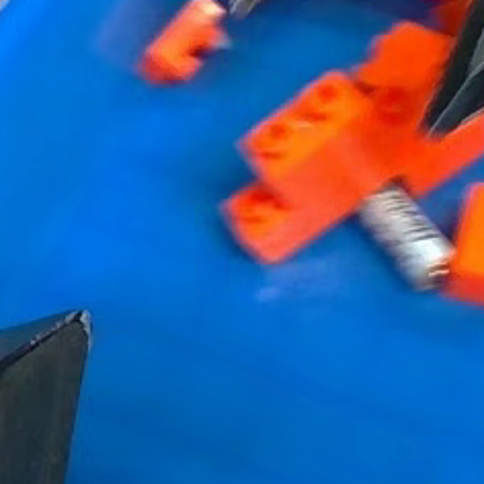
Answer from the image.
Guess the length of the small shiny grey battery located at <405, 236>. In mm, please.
approximately 30 millimetres
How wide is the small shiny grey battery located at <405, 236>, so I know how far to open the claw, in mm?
approximately 14 millimetres
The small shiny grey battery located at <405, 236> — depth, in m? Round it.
approximately 0.22 metres
